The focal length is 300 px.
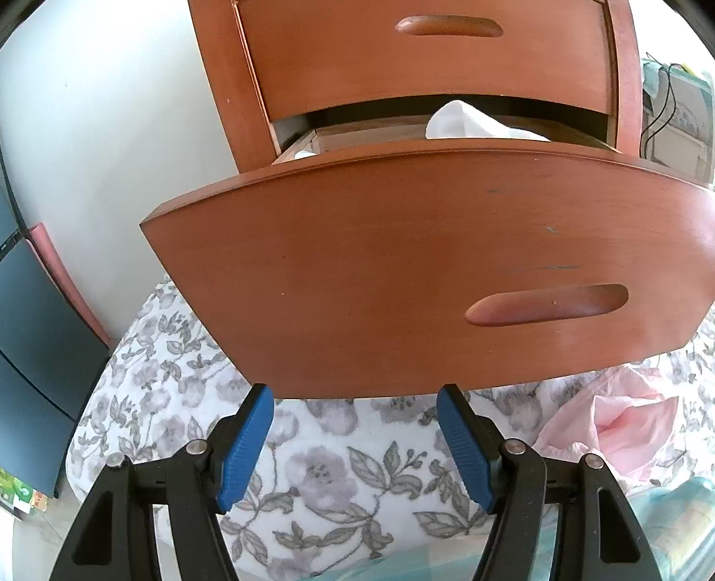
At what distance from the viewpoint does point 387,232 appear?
0.104 meters

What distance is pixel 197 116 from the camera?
560mm

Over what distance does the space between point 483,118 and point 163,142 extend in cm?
79.5

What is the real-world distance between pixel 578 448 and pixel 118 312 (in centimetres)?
162.5

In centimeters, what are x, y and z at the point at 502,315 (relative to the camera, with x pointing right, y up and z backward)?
(6.9, -1.1, -12.8)

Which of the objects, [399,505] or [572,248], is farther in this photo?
[399,505]

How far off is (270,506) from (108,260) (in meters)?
1.170

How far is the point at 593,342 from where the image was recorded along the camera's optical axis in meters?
0.137

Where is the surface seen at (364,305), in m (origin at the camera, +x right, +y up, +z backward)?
(0.003, -0.006, -0.128)

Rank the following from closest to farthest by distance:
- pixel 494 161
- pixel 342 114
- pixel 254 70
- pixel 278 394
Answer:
pixel 494 161 → pixel 278 394 → pixel 254 70 → pixel 342 114

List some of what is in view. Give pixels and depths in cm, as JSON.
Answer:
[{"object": "floral mat", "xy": [330, 472], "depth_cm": 25.3}]

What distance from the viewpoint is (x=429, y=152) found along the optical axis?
8.4 cm

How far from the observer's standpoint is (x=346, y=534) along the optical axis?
0.202 metres

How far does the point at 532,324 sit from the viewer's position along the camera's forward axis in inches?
5.11

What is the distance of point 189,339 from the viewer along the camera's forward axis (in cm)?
44.2

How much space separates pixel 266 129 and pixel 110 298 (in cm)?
132.7

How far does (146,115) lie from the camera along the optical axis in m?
0.535
